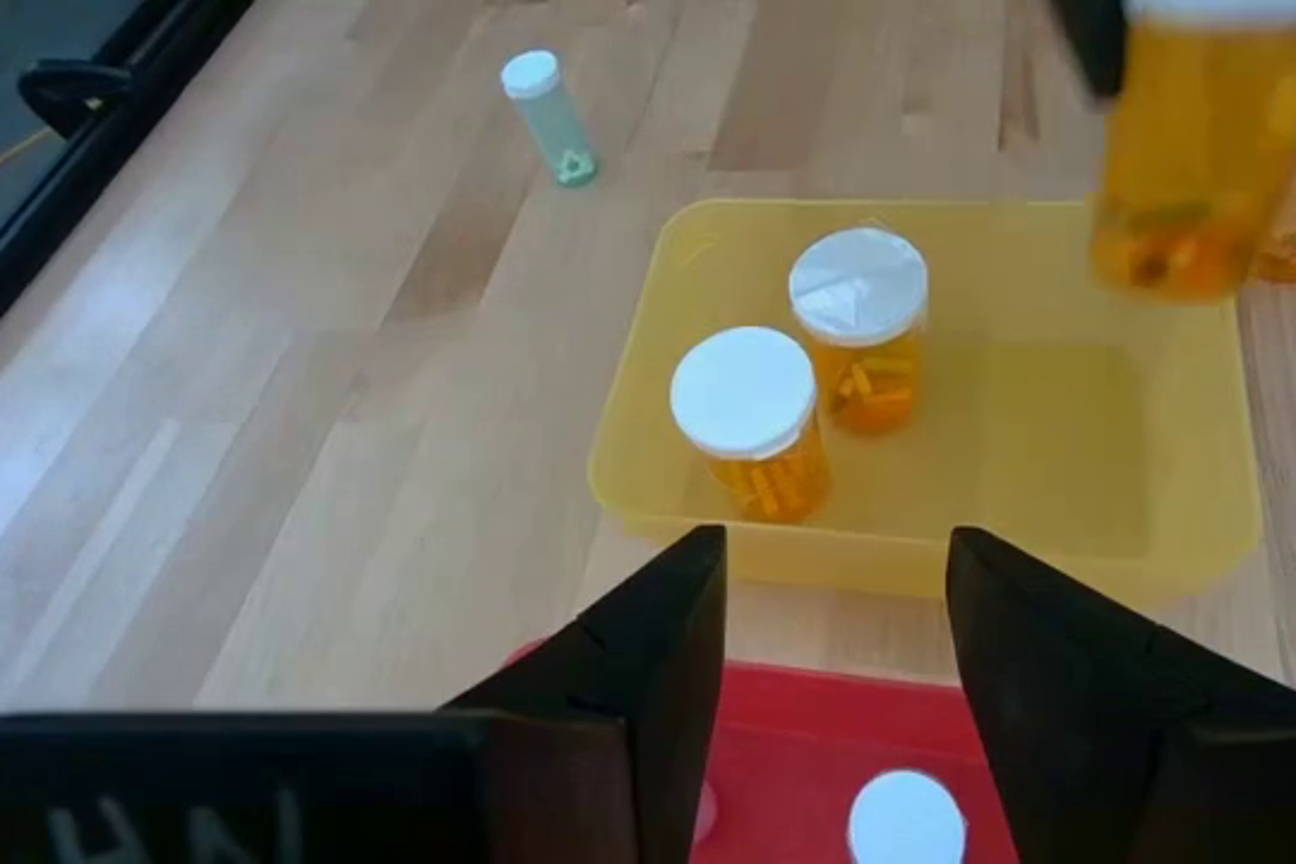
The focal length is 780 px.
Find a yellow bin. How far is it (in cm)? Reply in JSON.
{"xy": [1119, 543], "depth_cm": 26.5}
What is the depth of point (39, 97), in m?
0.492
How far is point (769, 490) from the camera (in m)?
0.256
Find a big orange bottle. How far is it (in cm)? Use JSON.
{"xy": [1206, 152], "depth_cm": 15.5}
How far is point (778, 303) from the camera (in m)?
0.312
